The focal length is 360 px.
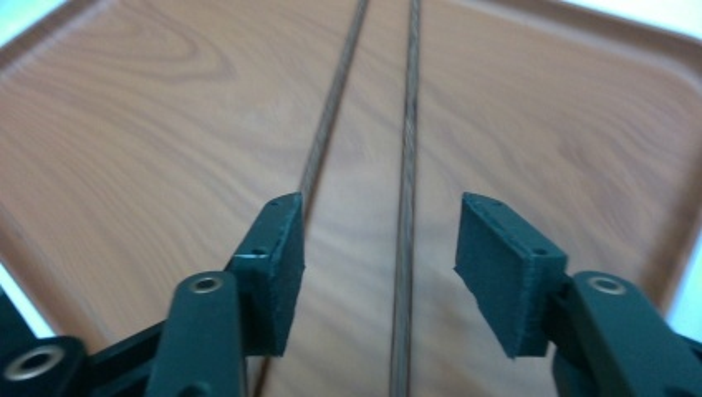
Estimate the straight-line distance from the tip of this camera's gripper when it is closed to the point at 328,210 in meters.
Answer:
0.05

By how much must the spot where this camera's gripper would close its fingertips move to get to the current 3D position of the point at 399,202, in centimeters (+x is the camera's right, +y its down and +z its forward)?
(1.3, -0.7, 4.4)

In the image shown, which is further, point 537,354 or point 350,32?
point 350,32

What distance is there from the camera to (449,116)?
173 millimetres

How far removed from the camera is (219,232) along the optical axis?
0.534ft

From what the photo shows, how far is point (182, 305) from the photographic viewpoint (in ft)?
0.20

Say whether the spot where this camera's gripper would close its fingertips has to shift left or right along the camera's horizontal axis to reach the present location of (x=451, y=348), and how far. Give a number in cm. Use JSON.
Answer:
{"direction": "right", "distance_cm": 2.7}

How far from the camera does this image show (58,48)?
0.804 ft

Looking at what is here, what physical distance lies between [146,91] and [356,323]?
18.2 centimetres

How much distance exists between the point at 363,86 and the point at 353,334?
0.404 ft

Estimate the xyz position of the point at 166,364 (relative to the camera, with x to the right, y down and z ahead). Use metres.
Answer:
(-0.026, 0.023, 0.050)

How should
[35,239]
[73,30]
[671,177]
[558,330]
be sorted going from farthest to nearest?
[73,30] > [35,239] > [671,177] > [558,330]

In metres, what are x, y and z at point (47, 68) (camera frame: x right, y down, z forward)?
(-0.200, -0.087, 0.236)

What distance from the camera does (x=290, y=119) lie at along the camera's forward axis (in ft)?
0.61

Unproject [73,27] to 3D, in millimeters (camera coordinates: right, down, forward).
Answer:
(-196, -123, 254)

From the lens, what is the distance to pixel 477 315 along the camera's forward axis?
0.13 m

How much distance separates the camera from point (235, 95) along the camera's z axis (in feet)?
0.66

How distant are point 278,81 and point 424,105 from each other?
8.2cm

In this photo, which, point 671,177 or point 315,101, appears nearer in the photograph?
point 671,177

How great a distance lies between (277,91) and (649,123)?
178mm

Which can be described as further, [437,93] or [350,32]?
[350,32]

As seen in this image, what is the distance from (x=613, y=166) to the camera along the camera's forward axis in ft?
0.49

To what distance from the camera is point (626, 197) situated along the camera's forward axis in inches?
5.64

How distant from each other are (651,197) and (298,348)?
15.1cm

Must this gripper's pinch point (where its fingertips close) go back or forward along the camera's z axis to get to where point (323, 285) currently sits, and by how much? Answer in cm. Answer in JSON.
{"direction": "forward", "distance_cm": 3.3}

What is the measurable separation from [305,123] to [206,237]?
7.4cm

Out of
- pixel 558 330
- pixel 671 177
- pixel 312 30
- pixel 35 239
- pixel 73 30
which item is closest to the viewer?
pixel 558 330
